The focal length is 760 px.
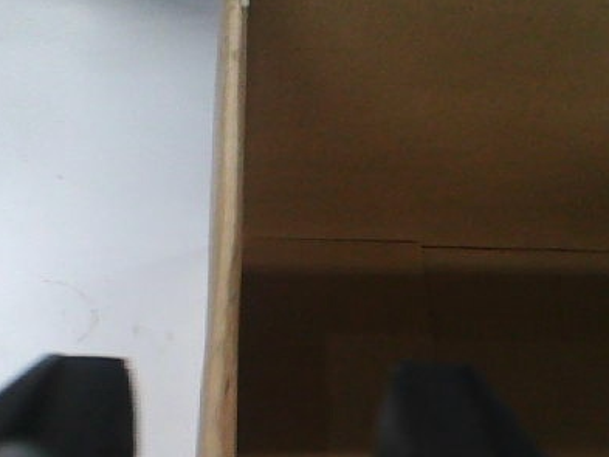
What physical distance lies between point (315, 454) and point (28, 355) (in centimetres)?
19.2

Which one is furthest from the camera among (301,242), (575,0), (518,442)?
(301,242)

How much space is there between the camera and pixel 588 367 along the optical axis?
0.485 meters

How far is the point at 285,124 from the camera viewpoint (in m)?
0.413

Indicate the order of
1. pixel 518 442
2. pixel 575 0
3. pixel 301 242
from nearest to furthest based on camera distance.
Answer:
pixel 518 442, pixel 575 0, pixel 301 242

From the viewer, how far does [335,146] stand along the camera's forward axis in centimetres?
43.2

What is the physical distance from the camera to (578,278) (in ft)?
1.727

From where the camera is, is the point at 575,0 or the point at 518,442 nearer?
the point at 518,442

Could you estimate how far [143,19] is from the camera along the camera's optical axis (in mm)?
648

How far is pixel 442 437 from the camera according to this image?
0.308 feet

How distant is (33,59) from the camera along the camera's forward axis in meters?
0.606

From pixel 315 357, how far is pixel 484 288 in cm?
12.7

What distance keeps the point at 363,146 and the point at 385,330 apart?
0.394 ft

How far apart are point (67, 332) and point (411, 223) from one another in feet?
0.766

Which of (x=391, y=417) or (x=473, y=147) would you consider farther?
(x=473, y=147)

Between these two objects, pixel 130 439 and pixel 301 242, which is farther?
pixel 301 242

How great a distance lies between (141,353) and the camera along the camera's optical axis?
483 mm

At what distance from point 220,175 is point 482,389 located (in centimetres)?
14.0

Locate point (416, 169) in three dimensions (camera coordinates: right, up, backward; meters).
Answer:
(0.065, 0.034, -0.455)

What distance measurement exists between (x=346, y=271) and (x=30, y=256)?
0.701 ft

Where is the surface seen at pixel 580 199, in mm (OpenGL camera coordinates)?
(168, 18, -487)

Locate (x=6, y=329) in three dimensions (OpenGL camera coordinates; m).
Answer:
(-0.190, -0.064, -0.476)

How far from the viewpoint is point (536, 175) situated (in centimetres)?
46.4
